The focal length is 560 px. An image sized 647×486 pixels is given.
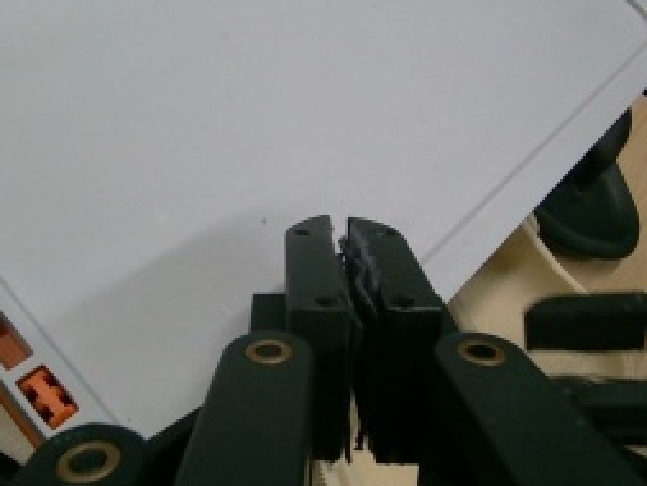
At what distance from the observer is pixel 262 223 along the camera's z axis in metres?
0.115

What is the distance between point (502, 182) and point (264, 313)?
8.2 cm

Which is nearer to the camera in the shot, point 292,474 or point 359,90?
point 292,474

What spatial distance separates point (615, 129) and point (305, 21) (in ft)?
0.967

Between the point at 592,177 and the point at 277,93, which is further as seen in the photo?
the point at 592,177

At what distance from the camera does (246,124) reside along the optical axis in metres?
0.126

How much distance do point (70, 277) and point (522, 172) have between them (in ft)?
0.366

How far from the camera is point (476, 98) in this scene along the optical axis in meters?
0.156

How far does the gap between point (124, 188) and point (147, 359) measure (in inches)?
1.39

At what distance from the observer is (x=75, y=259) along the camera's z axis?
0.318 feet

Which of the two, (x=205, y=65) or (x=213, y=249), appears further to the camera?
(x=205, y=65)

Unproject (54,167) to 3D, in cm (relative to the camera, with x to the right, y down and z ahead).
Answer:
(-5.2, -1.5, 10.4)

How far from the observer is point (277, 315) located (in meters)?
0.086

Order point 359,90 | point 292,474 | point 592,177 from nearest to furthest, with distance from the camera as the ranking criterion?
1. point 292,474
2. point 359,90
3. point 592,177

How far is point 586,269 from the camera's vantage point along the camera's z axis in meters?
0.385

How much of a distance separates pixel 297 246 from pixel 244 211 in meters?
0.027

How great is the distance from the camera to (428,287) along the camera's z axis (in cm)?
8.2

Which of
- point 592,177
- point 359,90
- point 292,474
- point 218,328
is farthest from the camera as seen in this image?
point 592,177

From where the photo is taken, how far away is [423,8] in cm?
16.7

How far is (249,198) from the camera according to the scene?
117mm

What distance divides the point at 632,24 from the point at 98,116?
0.186m

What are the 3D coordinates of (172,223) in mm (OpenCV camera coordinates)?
(-30, -4, 108)

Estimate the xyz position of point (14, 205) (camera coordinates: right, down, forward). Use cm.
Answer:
(-5.7, -0.7, 9.7)
